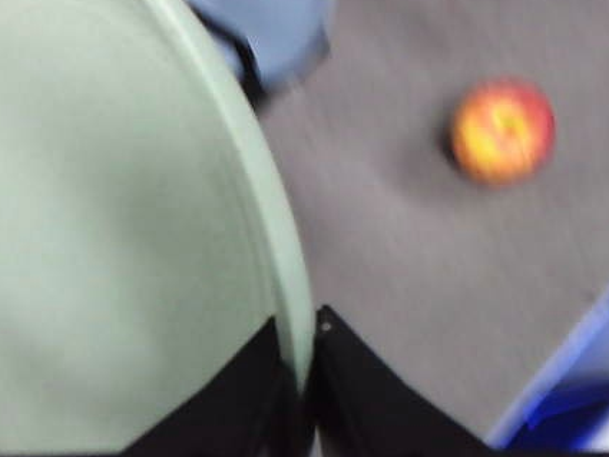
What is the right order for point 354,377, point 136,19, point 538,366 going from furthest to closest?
point 538,366
point 136,19
point 354,377

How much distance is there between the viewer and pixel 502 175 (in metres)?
0.469

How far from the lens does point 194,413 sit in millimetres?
90

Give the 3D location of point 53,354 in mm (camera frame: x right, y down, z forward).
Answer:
(-77, 38, 202)

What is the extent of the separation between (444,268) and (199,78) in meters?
0.411

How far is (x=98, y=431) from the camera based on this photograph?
19.4 centimetres

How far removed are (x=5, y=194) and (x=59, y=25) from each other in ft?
0.201

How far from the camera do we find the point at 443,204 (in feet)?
1.692

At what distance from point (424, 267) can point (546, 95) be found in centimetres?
18.3

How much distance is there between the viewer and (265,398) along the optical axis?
0.094m

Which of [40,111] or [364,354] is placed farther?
[40,111]

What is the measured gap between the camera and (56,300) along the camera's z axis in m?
0.197

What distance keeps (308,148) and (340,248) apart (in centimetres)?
9.7

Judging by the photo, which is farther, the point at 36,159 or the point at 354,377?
the point at 36,159

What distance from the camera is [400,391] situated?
95mm

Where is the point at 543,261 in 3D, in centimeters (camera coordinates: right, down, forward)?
(17.8, 2.4, 48.8)

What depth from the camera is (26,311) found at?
0.669 ft
